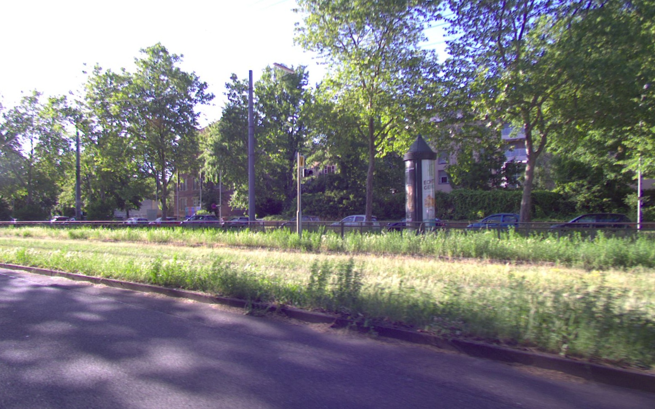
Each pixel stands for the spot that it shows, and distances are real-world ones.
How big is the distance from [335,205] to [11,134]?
40.7 metres

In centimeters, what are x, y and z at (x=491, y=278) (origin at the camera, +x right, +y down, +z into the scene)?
(300, 132, 801)

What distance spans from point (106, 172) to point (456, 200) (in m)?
33.5

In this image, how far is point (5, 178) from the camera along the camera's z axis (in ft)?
190

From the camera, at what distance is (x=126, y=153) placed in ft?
123

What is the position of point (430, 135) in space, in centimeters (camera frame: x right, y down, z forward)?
(752, -495, 3143)

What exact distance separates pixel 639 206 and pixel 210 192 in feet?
188

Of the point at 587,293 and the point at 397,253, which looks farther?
the point at 397,253

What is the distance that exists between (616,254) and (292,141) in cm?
4782

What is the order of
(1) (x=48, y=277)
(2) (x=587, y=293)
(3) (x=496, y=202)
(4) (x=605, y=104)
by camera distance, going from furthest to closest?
(3) (x=496, y=202) → (4) (x=605, y=104) → (1) (x=48, y=277) → (2) (x=587, y=293)

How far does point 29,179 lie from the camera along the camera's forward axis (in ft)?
176

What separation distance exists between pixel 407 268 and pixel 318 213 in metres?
36.2

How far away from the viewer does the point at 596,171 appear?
36254mm

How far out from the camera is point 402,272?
28.6ft

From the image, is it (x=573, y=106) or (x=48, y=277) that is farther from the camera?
(x=573, y=106)

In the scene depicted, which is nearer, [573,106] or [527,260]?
[527,260]

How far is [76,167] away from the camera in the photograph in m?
55.9

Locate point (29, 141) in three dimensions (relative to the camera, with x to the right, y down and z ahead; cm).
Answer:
(-4025, -838, 5345)

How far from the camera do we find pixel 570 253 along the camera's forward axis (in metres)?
10.1

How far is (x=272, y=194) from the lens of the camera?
181ft

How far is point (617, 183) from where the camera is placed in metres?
36.6

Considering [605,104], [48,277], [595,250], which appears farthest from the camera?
[605,104]

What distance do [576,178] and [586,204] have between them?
321 centimetres
